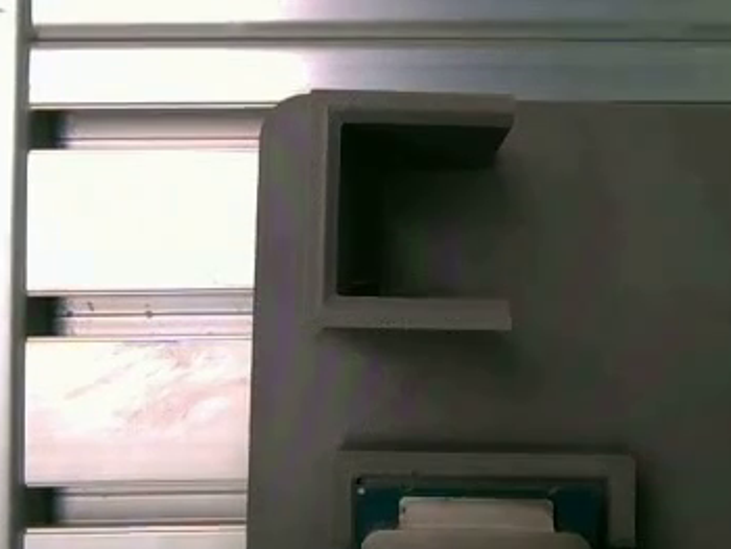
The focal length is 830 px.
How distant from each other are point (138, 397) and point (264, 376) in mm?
28

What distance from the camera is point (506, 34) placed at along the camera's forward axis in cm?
17.9

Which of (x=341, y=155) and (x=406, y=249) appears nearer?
(x=341, y=155)

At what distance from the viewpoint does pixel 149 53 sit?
0.182m

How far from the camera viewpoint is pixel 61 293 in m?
0.180

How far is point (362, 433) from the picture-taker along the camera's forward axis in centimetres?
17.0

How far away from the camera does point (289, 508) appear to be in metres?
0.168

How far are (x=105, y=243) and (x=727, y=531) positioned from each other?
0.471ft

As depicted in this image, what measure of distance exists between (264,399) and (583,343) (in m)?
0.066

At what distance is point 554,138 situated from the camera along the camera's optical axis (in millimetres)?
172

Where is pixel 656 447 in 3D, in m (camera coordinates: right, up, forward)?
(0.060, -0.036, 0.167)

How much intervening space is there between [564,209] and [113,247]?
0.314ft

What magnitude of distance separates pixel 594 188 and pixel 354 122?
0.199ft

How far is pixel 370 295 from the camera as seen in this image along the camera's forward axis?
169mm

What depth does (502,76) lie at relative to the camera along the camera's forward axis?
178 millimetres

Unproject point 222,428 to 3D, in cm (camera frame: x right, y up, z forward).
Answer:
(-3.0, -3.2, 17.8)

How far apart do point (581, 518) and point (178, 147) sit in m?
0.113

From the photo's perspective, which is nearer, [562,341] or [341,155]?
[341,155]

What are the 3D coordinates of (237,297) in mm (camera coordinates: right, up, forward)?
(-27, -5, 179)

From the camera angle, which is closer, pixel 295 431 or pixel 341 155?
pixel 341 155

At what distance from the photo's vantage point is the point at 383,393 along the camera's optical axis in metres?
0.170
